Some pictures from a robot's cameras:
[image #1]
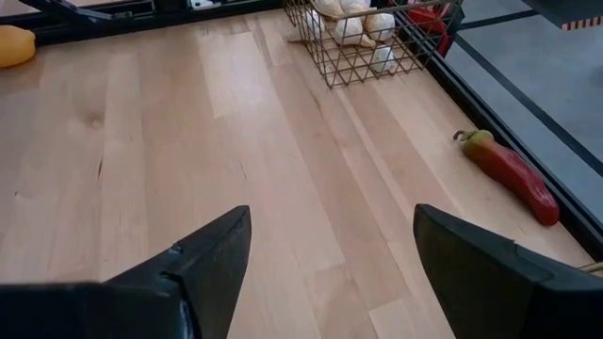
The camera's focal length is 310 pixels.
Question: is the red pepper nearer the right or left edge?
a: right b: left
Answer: a

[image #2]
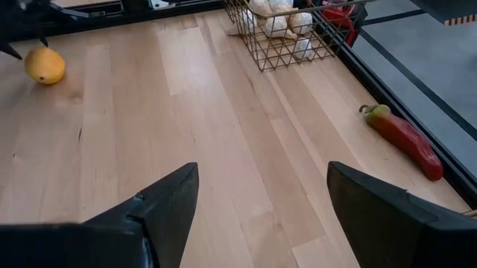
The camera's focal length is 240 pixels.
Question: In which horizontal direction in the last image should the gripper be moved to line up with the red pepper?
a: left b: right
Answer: b

